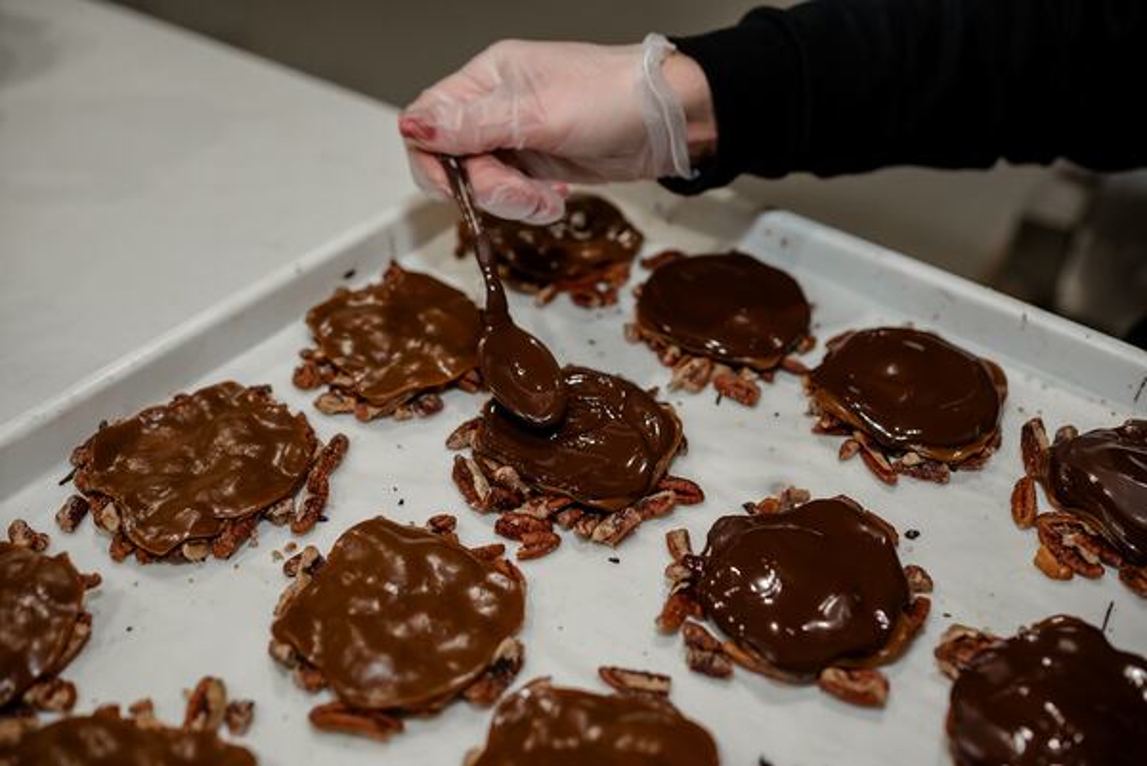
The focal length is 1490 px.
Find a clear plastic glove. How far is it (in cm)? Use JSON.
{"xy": [553, 123], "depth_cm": 62.4}
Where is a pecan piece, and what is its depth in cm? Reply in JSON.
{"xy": [354, 721], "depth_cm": 49.4}
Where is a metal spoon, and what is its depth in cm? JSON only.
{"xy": [503, 339], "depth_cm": 58.9}
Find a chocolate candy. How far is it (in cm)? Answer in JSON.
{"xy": [400, 617], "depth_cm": 51.5}
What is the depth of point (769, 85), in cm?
64.2
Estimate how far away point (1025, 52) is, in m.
0.648
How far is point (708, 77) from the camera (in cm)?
64.1
